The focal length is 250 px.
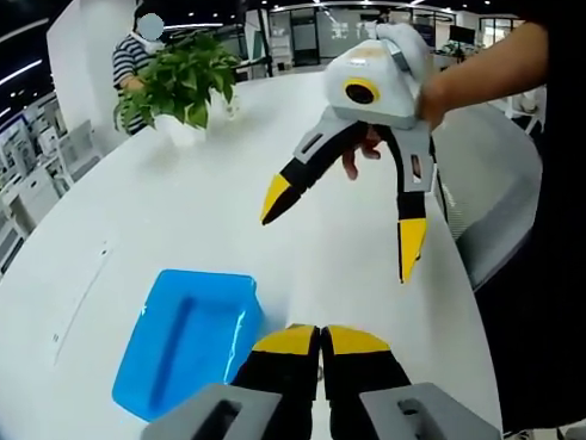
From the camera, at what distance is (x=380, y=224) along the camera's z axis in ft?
1.124

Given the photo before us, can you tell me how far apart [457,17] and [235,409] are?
6.540 m

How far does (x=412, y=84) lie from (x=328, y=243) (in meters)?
0.226

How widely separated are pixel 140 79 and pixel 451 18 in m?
6.168

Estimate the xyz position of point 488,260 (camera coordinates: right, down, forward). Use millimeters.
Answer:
(228, 51, 228)

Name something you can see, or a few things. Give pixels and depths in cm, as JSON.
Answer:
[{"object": "blue container", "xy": [185, 336], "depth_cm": 24.8}]

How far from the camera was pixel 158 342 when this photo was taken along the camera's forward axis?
227 mm

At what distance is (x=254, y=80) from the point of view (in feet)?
5.394

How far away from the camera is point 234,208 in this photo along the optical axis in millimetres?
425

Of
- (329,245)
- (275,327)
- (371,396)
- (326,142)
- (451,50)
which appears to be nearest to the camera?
(371,396)

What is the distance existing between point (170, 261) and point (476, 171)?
0.489 metres

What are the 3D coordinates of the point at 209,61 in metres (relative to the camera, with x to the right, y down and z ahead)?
(-0.240, -0.426, 0.563)

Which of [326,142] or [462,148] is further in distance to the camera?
[462,148]

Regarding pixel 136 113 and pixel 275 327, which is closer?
pixel 275 327

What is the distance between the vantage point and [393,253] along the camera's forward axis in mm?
300

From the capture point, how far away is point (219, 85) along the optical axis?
0.600 metres

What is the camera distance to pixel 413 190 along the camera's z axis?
17.7 cm

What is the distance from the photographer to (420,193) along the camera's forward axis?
175 millimetres
